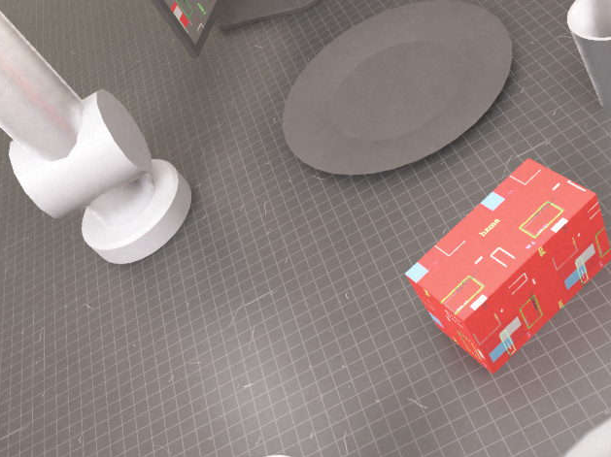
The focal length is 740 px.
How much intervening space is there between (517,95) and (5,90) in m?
0.469

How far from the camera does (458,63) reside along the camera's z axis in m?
0.761

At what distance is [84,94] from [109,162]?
41.4 cm

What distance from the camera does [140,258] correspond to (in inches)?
31.32

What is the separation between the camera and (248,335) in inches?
26.40

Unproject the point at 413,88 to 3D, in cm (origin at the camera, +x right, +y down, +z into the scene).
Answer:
(11.2, -14.5, 76.8)

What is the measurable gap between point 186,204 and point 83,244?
14.9cm

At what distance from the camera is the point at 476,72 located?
73.3 cm

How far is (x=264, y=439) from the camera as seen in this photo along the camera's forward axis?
59.7 cm

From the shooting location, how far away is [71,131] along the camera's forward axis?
708 millimetres

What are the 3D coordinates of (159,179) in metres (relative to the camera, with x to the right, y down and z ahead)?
(-0.160, -0.053, 0.814)

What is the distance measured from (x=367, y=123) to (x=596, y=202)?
30.5 centimetres

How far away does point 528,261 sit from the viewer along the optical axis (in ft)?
1.634

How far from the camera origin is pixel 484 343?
517 millimetres

